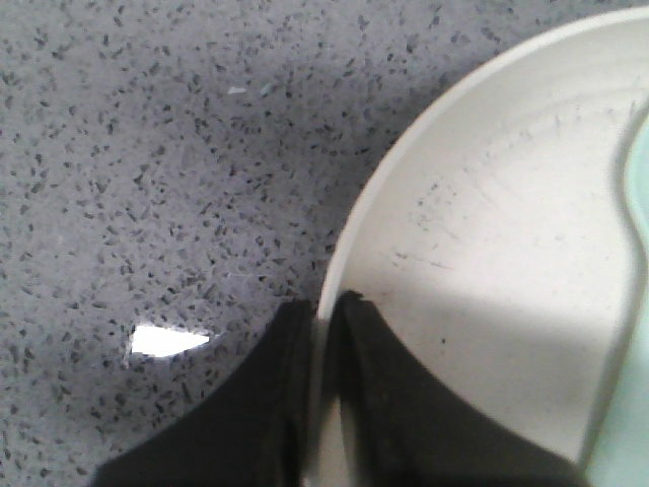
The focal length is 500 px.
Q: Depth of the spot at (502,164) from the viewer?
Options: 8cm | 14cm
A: 14cm
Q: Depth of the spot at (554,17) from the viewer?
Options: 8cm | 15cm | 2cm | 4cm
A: 15cm
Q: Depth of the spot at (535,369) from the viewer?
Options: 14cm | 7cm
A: 14cm
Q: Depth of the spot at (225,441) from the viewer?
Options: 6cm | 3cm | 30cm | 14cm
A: 6cm
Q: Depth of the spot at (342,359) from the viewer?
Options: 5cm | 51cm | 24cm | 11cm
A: 11cm
